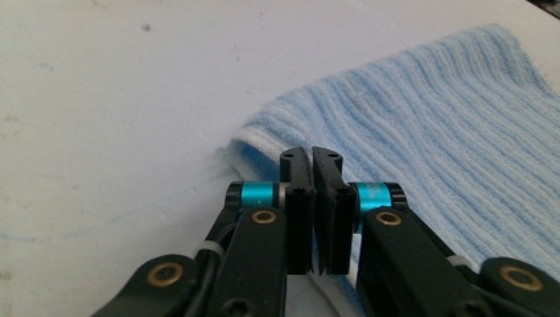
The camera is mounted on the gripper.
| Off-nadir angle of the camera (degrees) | 39 |
